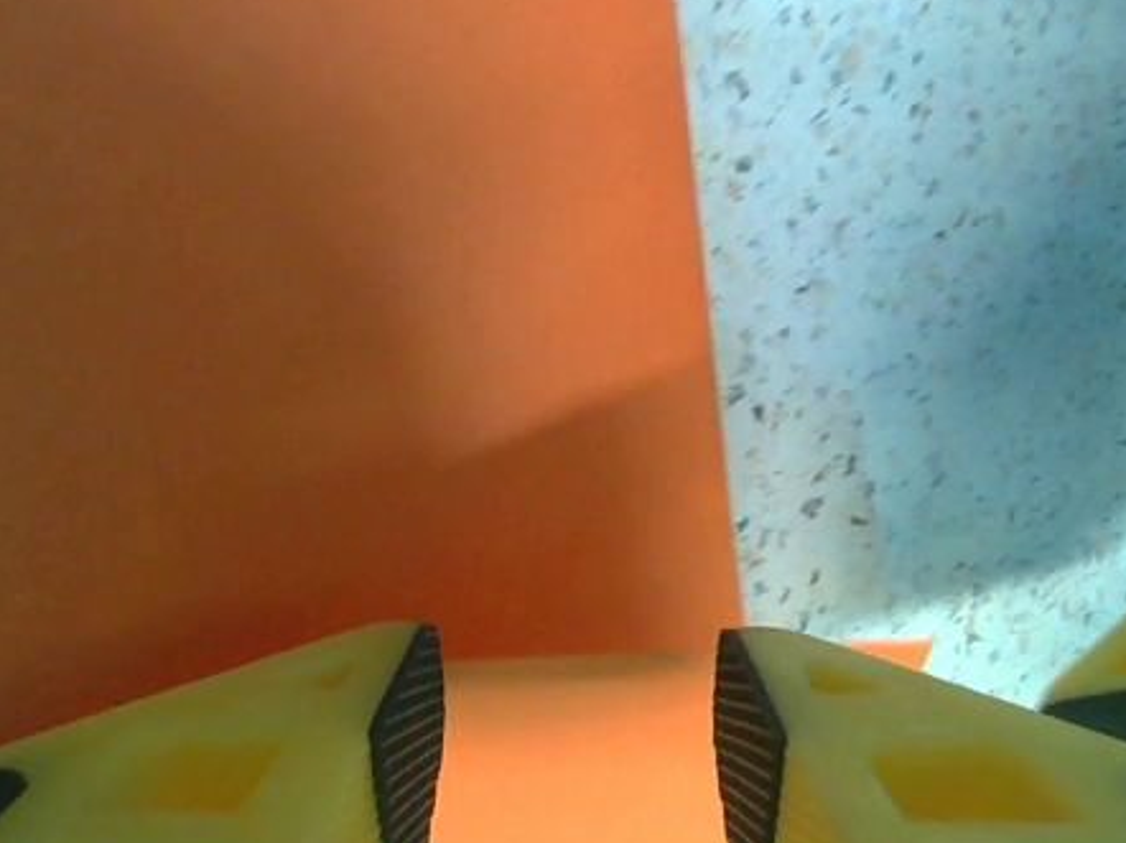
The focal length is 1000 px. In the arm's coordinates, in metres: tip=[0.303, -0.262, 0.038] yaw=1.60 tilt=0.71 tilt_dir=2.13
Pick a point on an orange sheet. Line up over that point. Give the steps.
Orange sheet: at (228, 301)
Spot straight below the gripper: (439, 575)
Error right in the image ≈ -0.023 m
Error up in the image ≈ 0.034 m
Image right, in the arm's axes = (cos(yaw), sin(yaw)) = (cos(1.60), sin(1.60)) = (-0.029, 1.000)
Image up, in the arm's axes = (-sin(yaw), cos(yaw)) = (-1.000, -0.029)
Move = error right × image right + error up × image up = -0.023 × (-0.029, 1.000) + 0.034 × (-1.000, -0.029) = (-0.033, -0.024) m
New position = tip + move = (0.303, -0.262) + (-0.033, -0.024) = (0.270, -0.286) m
Distance to move = √((-0.033)² + (-0.024)²) = 0.041 m
Already lined up (within 0.02 m)? 0.041 ≥ 0.02, so no
